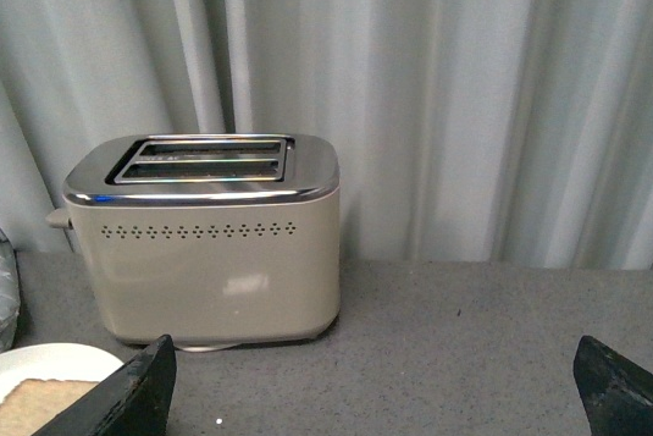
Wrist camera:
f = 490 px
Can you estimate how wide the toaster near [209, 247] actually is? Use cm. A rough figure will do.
Roughly 23 cm

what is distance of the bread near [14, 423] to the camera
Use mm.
Roughly 328 mm

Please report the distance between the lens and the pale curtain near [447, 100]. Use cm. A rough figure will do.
Roughly 58 cm

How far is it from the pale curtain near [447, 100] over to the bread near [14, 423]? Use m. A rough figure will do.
Roughly 0.53 m

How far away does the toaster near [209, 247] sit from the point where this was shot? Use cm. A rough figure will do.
Roughly 43 cm

